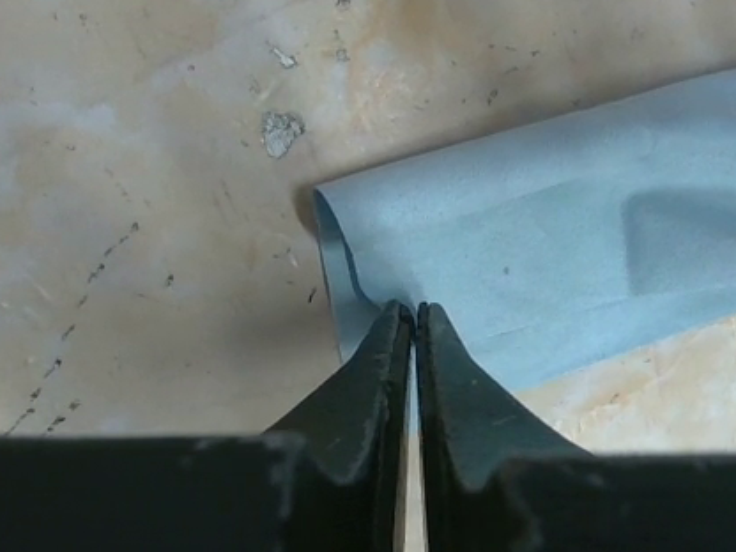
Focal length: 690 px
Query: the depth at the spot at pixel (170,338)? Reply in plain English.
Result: The distance from the camera to the spot at pixel (170,338) is 13.9cm.
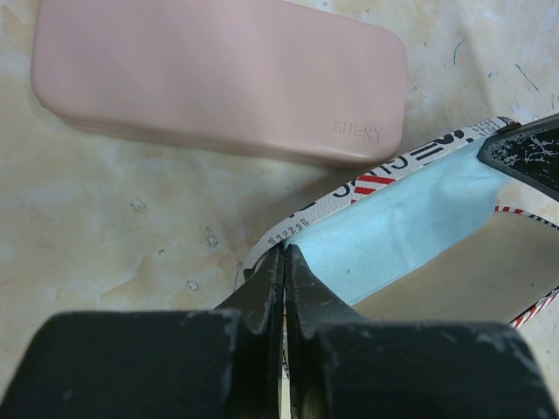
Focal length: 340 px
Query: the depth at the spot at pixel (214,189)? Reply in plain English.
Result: The distance from the camera to the spot at pixel (214,189) is 17.4cm.
